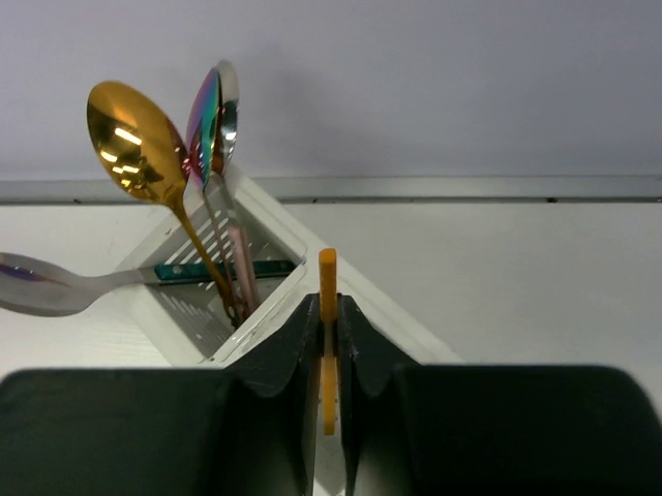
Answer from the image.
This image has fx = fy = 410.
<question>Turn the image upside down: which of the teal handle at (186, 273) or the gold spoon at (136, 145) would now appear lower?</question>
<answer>the gold spoon</answer>
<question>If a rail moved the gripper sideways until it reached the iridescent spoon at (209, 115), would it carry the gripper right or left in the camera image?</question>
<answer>left</answer>
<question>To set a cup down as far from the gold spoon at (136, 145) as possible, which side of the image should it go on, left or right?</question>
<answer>right</answer>
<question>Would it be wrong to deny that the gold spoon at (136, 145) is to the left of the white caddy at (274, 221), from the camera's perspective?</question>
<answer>yes</answer>
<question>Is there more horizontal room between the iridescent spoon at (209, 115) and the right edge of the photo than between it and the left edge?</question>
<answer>yes</answer>
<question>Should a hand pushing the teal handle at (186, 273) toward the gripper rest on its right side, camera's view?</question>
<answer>no</answer>
